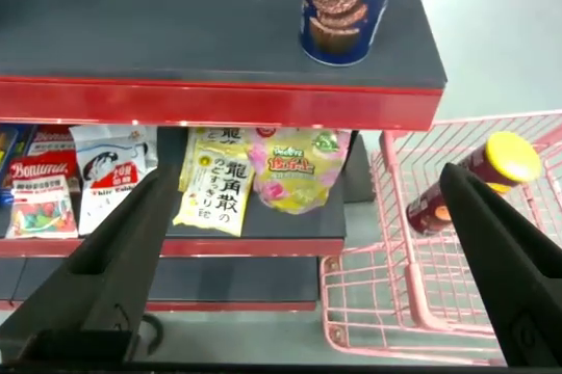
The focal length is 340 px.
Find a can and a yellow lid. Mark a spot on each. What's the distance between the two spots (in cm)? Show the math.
Can: at (338, 21), depth ~ 26.2 cm
Yellow lid: at (512, 155), depth ~ 41.8 cm
Gap across the image ~ 25.6 cm
Depth gap = 41.8 - 26.2 = 15.6 cm
Straight-line distance = sqrt(gap across the image**2 + depth gap**2) = sqrt(25.6**2 + 15.6**2) = 30.0 cm
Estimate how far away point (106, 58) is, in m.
0.29
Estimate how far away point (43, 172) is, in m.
0.65
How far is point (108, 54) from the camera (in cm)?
28.8
